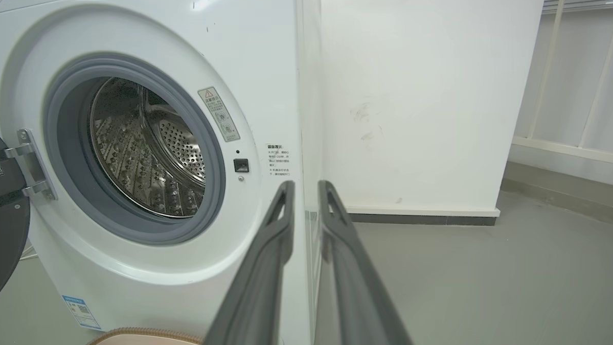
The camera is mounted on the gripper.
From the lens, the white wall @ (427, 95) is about 90.6 cm away.
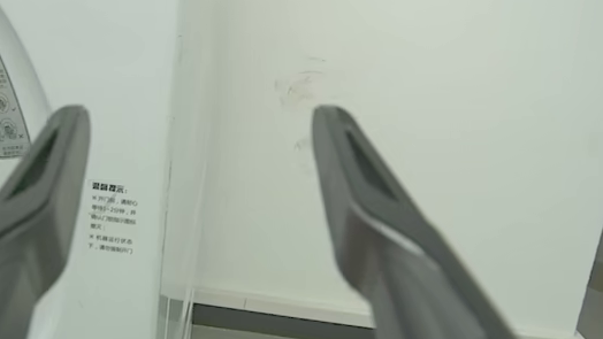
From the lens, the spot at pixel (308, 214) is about 107.9 cm away.
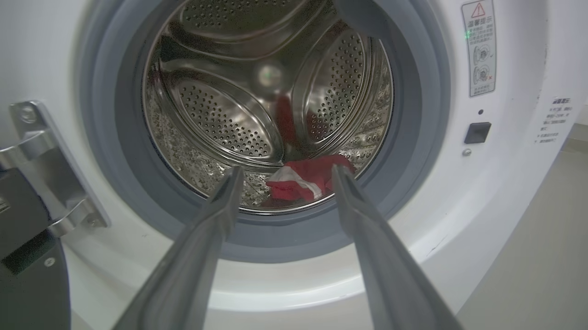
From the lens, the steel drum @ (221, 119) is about 61.7 cm away.
